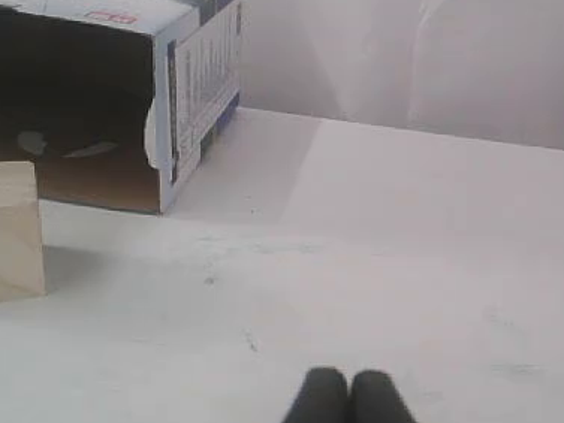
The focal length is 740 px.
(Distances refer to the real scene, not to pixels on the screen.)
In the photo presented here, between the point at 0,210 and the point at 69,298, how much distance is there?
5.2 cm

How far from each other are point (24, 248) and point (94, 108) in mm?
109

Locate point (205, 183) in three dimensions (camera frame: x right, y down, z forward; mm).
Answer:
(-48, -18, 473)

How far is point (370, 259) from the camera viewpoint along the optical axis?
397 mm

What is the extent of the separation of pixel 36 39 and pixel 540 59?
36.8cm

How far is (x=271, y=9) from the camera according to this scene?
593mm

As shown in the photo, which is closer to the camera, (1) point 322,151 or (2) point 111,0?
(2) point 111,0

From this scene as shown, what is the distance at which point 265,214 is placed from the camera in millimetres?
438

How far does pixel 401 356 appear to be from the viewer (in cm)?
32.2

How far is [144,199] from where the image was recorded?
432 millimetres

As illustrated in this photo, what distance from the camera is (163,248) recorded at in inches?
15.64

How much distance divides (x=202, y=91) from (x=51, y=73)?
0.102 meters

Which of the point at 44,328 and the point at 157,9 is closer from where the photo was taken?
the point at 44,328

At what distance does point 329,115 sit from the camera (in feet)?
2.042

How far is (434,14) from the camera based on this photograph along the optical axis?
568 millimetres

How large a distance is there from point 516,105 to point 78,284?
383 mm

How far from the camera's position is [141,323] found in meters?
0.337

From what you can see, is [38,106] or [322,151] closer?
[38,106]

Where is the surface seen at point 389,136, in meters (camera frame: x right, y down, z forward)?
(0.083, -0.058, 0.563)

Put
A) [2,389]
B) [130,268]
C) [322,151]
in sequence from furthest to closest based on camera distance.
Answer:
[322,151] → [130,268] → [2,389]

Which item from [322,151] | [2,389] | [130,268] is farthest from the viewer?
[322,151]

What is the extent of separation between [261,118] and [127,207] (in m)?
0.180

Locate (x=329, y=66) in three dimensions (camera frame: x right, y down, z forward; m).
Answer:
(0.039, -0.119, 0.604)
